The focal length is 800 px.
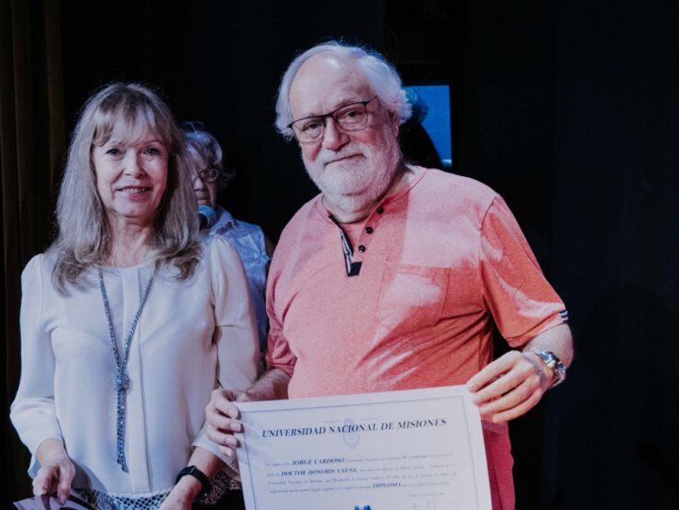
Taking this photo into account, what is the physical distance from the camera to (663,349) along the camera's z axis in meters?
2.57

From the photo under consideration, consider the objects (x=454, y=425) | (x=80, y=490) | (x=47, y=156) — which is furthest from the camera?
(x=47, y=156)

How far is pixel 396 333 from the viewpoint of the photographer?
4.31 feet

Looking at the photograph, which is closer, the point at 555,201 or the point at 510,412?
the point at 510,412

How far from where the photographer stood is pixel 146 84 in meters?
2.44

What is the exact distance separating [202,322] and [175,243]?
19 cm

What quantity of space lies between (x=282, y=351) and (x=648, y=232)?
150 cm

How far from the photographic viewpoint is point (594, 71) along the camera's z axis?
8.46 feet

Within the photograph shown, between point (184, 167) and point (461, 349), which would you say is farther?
point (184, 167)

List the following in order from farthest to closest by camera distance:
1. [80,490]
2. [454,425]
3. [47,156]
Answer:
1. [47,156]
2. [80,490]
3. [454,425]

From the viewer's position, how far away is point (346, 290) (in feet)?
4.45

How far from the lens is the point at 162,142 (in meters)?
1.61

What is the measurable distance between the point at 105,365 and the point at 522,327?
77 cm

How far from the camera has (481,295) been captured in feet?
4.41

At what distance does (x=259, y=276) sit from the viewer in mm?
2254

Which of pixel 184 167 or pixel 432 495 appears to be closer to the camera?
pixel 432 495

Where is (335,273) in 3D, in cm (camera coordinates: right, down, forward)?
(-1, 3, 138)

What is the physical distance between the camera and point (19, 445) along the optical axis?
7.99 feet

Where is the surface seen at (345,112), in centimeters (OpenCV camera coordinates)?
(1, -25, 142)

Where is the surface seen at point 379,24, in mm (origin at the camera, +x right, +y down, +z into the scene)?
(114, -666, 2354)

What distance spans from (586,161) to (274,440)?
171 cm

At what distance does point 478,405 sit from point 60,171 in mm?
1714

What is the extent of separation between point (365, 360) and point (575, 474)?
162cm
